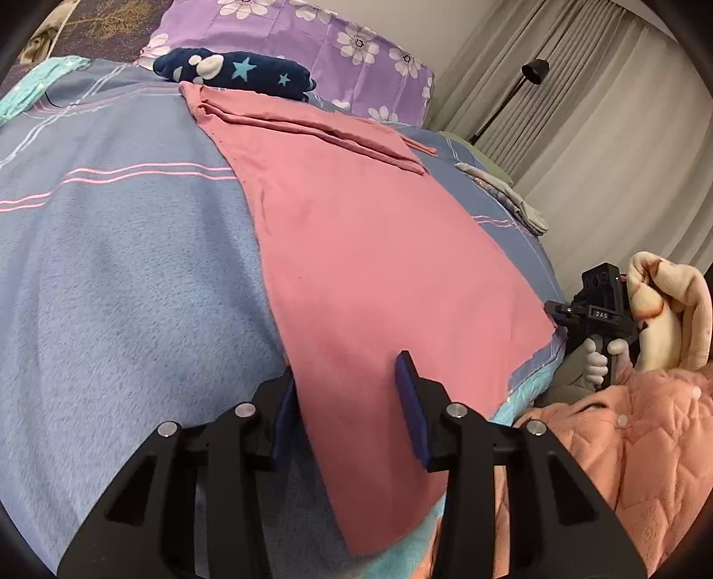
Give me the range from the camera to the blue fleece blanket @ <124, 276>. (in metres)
Approximately 0.090 metres.
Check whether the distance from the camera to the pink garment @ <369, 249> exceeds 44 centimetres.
No.
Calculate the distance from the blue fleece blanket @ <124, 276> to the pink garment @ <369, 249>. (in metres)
Roughly 0.144 metres.
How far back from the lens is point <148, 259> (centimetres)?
It's about 10.2 centimetres away.
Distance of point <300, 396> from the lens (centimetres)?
About 9.4 centimetres.
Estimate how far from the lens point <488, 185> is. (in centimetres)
Somewhere near 65.4 centimetres.
